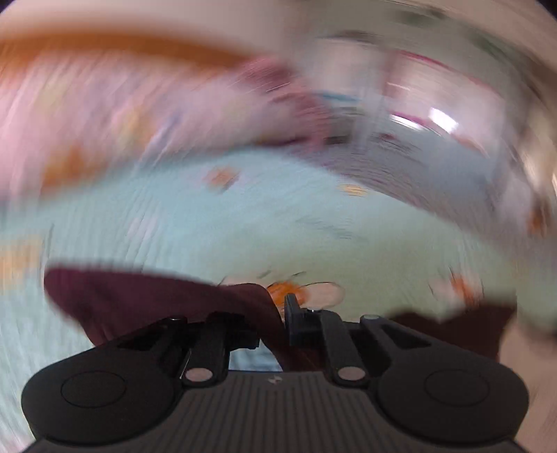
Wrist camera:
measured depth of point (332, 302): 11.0 inches
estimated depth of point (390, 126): 76.1 inches
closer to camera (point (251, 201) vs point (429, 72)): point (251, 201)
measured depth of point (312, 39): 76.1 inches
